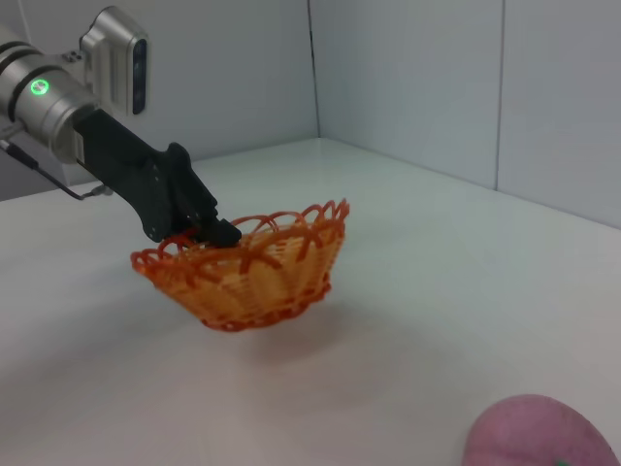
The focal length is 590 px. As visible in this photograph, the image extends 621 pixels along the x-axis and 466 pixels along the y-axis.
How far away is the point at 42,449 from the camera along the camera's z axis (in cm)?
32.4

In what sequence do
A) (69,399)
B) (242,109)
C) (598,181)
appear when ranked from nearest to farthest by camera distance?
(69,399) < (598,181) < (242,109)

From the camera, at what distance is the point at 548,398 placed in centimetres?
26.1

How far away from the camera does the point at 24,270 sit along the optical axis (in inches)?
22.01

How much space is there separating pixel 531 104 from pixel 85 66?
40.8cm

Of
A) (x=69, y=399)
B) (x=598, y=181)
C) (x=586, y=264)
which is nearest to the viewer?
(x=69, y=399)

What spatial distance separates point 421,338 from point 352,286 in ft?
0.297

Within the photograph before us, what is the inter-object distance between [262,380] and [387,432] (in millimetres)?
90

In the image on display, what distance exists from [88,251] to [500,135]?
442 mm

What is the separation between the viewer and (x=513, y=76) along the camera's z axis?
0.593m

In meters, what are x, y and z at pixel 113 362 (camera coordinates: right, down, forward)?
(-0.137, 0.086, 0.398)

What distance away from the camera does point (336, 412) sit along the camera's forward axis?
1.088ft

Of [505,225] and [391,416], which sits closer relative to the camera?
[391,416]

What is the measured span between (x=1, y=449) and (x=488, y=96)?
1.766 ft

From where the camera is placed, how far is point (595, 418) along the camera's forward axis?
311 millimetres

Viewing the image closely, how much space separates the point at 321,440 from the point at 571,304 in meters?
0.215

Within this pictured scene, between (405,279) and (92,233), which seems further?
(92,233)

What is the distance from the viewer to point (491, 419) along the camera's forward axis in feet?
0.834

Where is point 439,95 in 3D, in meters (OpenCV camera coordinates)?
(0.145, -0.164, 0.699)

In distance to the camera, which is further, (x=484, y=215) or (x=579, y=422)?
(x=484, y=215)

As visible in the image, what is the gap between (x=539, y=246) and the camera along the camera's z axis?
0.514m

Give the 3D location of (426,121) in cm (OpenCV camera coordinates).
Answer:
(13.6, -14.0, 73.2)

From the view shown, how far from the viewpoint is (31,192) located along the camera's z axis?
35.04 inches
